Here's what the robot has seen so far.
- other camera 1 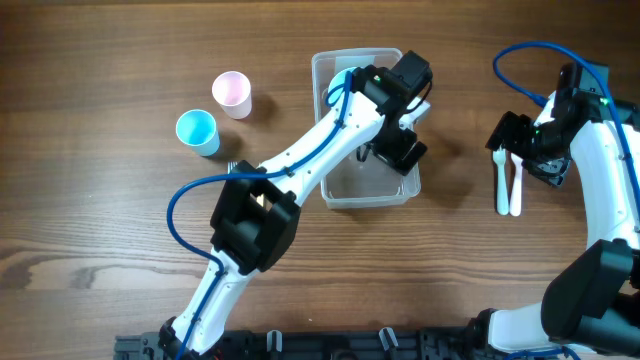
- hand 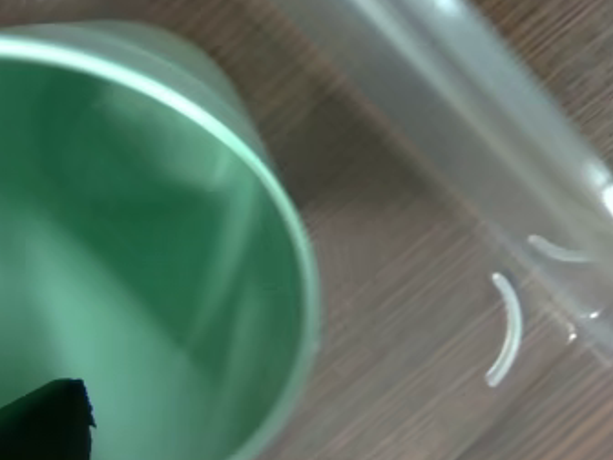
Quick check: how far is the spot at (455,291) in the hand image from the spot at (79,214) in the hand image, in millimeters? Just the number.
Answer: 107
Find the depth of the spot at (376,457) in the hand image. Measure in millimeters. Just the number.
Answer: 196
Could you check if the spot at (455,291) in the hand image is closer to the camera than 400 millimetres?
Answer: Yes
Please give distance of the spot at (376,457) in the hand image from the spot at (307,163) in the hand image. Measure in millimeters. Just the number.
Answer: 101
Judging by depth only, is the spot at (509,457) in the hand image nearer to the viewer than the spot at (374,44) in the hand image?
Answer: No
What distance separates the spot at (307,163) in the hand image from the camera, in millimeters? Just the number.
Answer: 163
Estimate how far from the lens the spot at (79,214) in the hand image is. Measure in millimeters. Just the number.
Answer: 160
